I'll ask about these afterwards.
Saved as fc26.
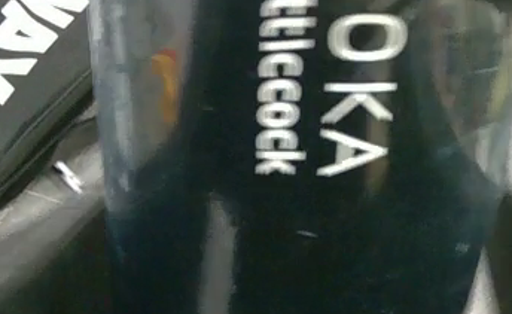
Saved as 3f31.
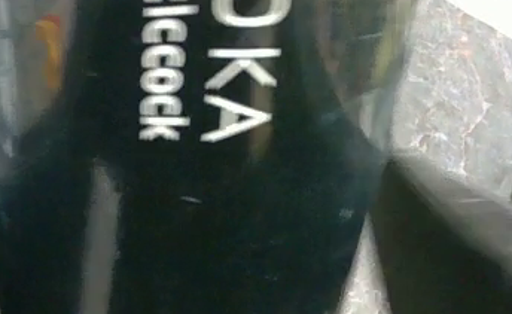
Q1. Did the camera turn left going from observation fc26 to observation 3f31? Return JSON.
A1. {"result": "no"}

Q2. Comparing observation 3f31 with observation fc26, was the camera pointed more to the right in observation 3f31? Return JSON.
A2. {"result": "yes"}

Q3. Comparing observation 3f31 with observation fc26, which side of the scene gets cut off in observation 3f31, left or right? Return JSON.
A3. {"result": "left"}

